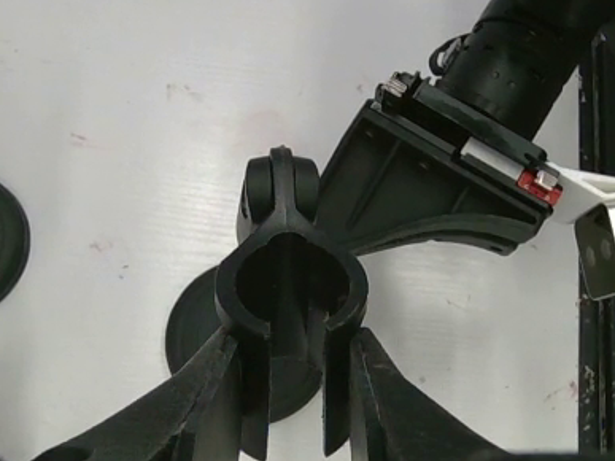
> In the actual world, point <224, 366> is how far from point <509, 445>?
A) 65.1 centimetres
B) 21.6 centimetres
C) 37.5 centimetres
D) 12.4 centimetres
C) 37.5 centimetres
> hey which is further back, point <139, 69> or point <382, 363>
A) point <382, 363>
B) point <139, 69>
B) point <139, 69>
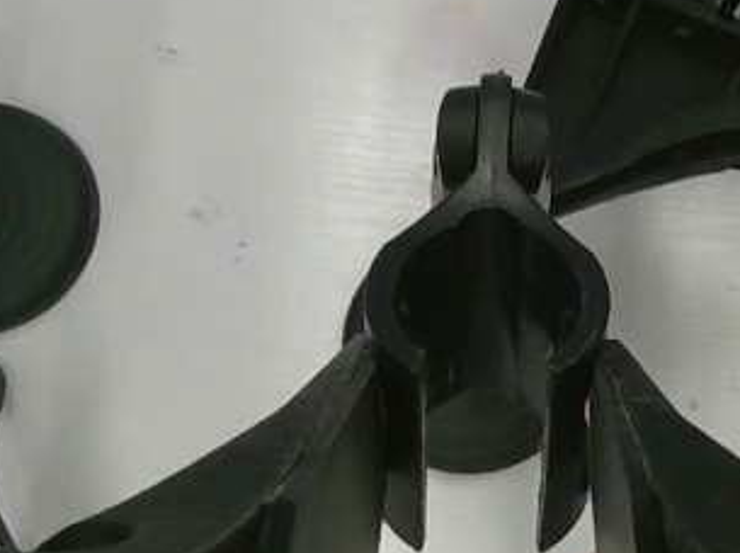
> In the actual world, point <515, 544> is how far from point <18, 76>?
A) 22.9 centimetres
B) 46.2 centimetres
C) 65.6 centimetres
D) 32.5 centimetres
D) 32.5 centimetres
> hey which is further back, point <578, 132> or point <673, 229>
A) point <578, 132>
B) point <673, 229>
B) point <673, 229>
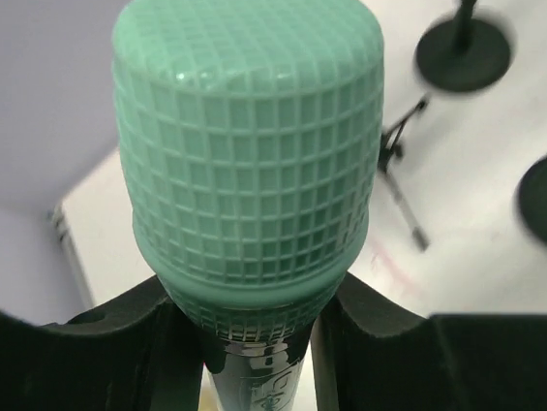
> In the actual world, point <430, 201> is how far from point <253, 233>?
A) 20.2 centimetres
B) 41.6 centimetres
B) 41.6 centimetres
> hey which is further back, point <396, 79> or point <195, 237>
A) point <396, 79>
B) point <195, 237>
A) point <396, 79>
